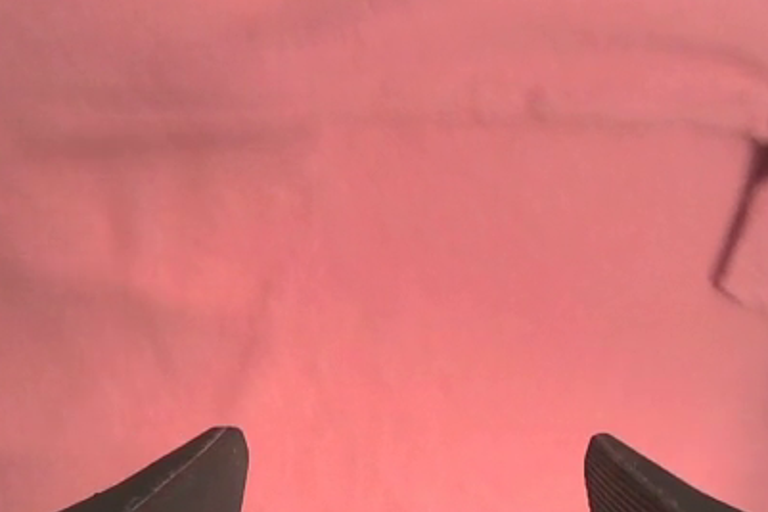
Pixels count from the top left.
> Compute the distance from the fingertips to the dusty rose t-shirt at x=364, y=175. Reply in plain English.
Straight-line range from the fingertips to the dusty rose t-shirt at x=364, y=175: 4.6 inches.
